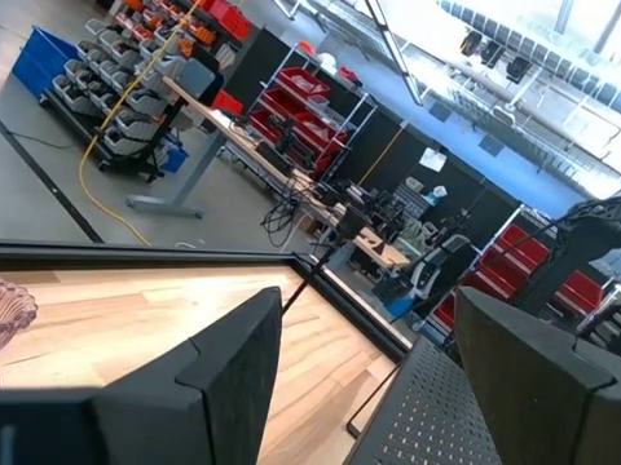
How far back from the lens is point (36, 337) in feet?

Approx. 1.0 ft

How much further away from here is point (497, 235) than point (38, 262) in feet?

Approx. 12.5 ft

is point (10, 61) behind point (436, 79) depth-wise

No

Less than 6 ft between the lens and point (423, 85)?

No

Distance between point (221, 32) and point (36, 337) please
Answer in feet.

Approx. 9.1 ft

